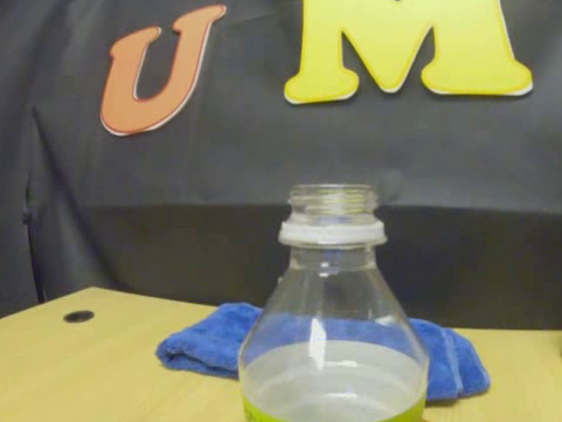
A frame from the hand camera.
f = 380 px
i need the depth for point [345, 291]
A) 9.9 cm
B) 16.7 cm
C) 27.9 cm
A)
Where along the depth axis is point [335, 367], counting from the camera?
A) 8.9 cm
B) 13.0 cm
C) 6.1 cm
A)
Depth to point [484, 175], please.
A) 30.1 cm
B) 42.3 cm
B)
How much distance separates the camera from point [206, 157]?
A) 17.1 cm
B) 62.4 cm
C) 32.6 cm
B)
